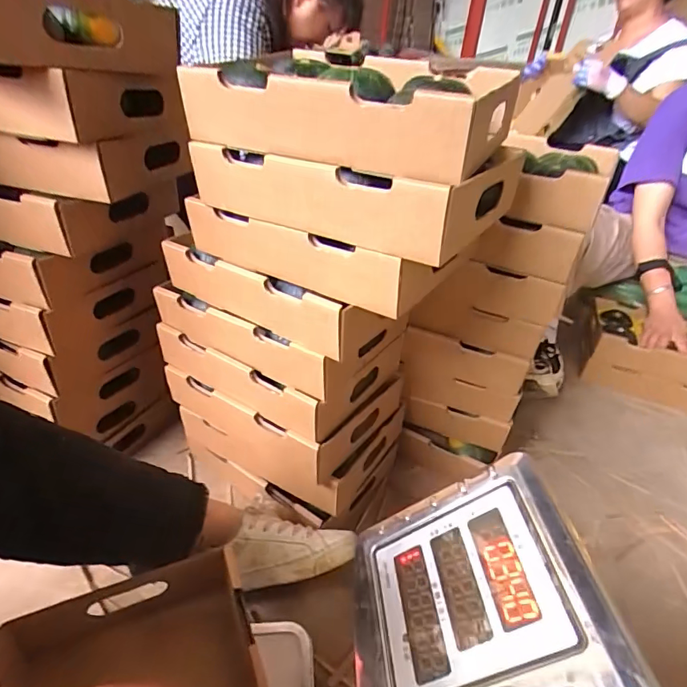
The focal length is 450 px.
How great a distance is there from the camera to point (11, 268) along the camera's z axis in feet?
1.776

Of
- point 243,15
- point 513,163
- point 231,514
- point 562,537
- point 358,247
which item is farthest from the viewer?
point 243,15

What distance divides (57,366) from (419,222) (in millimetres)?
507

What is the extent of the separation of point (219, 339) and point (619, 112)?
1.804 meters

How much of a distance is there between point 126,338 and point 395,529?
51.4 centimetres

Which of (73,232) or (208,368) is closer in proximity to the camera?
(73,232)

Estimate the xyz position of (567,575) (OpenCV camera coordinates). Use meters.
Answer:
(0.127, 0.131, 0.255)

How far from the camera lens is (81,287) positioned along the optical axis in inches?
23.11

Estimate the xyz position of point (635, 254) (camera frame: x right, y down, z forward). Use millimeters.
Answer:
(769, -235, 1186)

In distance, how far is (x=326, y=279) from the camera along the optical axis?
476 millimetres

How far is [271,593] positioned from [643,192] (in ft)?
3.978

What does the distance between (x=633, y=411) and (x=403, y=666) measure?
905mm

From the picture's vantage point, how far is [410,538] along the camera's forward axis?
1.092 feet

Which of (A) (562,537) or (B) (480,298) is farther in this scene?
(B) (480,298)

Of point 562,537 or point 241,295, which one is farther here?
point 241,295

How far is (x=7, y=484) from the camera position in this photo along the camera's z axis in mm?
377

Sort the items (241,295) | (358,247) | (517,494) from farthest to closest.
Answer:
(241,295), (358,247), (517,494)

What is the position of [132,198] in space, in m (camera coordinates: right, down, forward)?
(-0.267, -0.183, 0.570)

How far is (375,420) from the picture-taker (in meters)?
0.667

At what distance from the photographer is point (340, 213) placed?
0.407m

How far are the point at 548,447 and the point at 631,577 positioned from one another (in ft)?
0.811

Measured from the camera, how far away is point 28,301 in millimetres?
552

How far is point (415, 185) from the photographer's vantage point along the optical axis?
37.2cm
